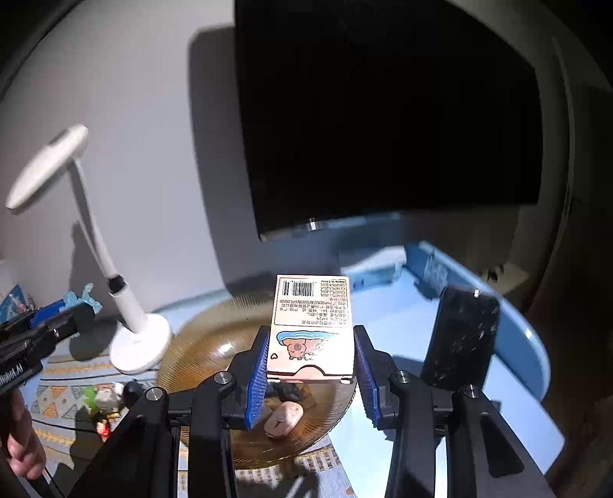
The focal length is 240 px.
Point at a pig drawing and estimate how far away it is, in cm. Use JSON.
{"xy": [297, 347], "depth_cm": 10.4}
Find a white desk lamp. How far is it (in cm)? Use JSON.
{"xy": [134, 337], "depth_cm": 36.8}
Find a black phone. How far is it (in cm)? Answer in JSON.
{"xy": [460, 341], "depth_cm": 20.2}
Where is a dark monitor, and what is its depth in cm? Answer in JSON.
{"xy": [383, 115], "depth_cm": 29.0}
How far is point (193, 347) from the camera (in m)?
0.322
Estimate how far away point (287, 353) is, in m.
0.103
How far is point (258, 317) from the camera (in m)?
0.382
